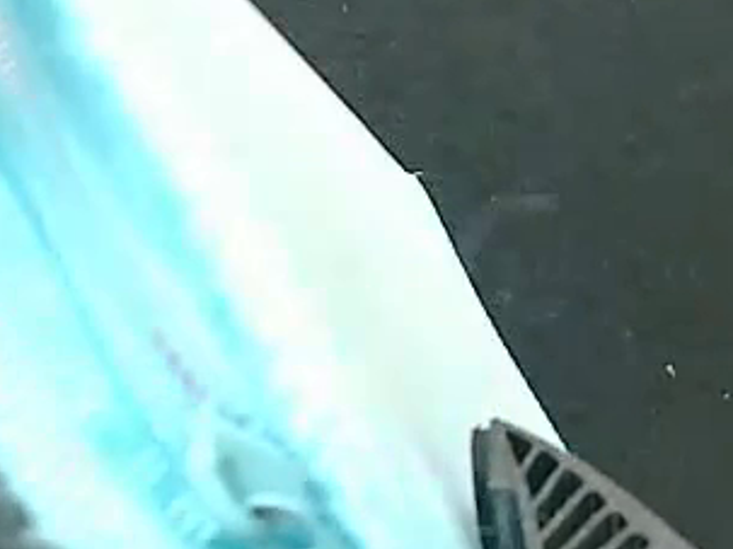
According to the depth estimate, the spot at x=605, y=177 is 36.5 cm from the camera.
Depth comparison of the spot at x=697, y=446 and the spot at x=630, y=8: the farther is the spot at x=630, y=8.
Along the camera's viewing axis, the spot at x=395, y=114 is 35.9 cm out.
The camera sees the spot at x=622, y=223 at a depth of 35.7 cm.
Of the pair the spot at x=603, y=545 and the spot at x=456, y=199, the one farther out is the spot at x=456, y=199.
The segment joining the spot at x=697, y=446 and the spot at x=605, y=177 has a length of 9.8 cm.
